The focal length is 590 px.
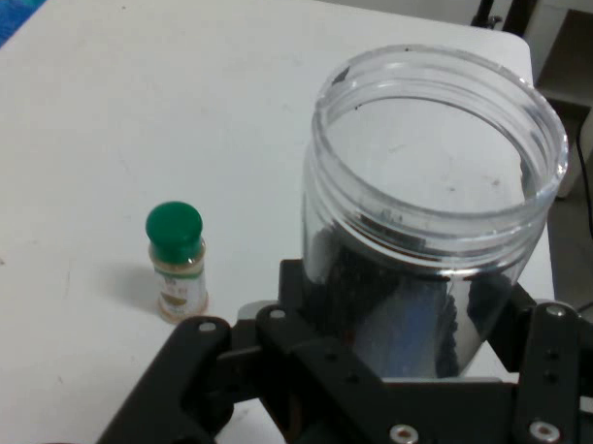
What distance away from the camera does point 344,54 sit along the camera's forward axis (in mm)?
694

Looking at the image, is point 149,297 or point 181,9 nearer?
point 149,297

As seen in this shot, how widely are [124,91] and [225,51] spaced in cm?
13.0

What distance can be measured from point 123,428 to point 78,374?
1.141 feet

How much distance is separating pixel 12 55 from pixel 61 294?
0.334 m

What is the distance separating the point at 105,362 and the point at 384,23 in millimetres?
537

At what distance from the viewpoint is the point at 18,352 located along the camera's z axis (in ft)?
1.398

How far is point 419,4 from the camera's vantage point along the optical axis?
89.4 cm

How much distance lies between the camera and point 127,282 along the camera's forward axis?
0.470 metres

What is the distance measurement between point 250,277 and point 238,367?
34.1cm

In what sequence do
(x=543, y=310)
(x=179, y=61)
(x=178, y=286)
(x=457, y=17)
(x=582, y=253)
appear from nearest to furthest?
(x=543, y=310) < (x=178, y=286) < (x=179, y=61) < (x=457, y=17) < (x=582, y=253)

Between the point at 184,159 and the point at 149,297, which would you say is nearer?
the point at 149,297

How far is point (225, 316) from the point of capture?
1.489 ft

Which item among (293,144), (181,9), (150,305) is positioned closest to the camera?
(150,305)

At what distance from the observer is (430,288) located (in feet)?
0.491

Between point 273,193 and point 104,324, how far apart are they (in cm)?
18.8

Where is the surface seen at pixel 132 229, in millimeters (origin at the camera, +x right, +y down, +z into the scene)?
(-141, 6, 505)

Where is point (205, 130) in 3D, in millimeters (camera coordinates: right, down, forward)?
(-92, -93, 594)

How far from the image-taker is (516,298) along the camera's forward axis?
0.165 meters

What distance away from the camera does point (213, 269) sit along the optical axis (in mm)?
483

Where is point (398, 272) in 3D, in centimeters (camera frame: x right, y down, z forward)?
(2.6, 1.3, 14.8)

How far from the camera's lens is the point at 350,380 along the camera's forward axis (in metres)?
0.110

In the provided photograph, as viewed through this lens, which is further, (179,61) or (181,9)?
(181,9)
